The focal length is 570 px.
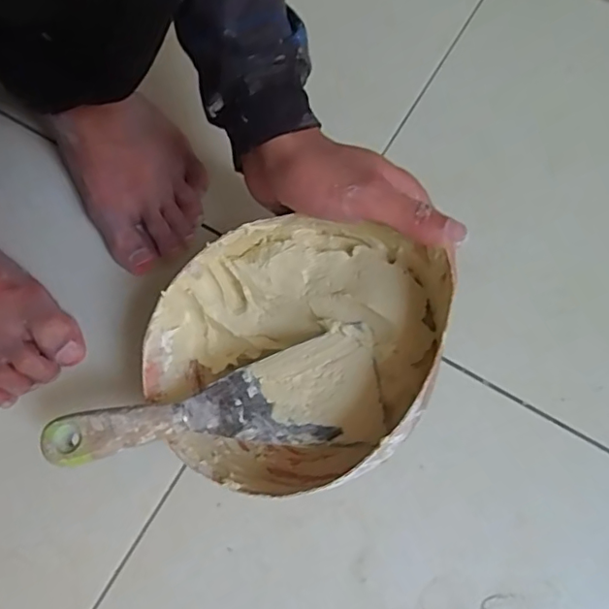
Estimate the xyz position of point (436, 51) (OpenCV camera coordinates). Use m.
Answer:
(0.124, -0.237, 0.537)

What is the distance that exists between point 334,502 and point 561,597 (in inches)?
6.49

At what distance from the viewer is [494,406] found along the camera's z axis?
43.2 centimetres

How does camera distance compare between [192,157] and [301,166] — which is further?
[192,157]

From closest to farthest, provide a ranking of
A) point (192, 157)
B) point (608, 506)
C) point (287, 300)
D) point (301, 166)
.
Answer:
point (301, 166) < point (287, 300) < point (608, 506) < point (192, 157)

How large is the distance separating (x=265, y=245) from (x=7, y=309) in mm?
196

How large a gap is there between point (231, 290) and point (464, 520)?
0.228 m

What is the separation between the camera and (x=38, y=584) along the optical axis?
1.280 feet

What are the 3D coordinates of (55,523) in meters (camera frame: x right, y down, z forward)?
(-0.174, 0.153, 0.401)

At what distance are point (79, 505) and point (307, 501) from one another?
0.530 feet

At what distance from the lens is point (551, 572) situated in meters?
0.393

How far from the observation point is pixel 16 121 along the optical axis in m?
0.497

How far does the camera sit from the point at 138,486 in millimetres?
409

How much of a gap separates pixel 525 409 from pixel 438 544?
11.8 centimetres

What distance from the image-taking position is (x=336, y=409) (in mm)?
337

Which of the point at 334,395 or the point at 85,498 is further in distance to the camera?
the point at 85,498

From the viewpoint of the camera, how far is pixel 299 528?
1.316ft

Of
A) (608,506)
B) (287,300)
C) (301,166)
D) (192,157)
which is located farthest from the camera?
(192,157)

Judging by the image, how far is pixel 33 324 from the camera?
0.410m

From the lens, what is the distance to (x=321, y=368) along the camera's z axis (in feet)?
1.124

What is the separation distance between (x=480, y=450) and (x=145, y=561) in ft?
0.820

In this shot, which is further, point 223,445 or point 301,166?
point 223,445

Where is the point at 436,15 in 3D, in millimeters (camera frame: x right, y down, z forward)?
(127, -278, 551)
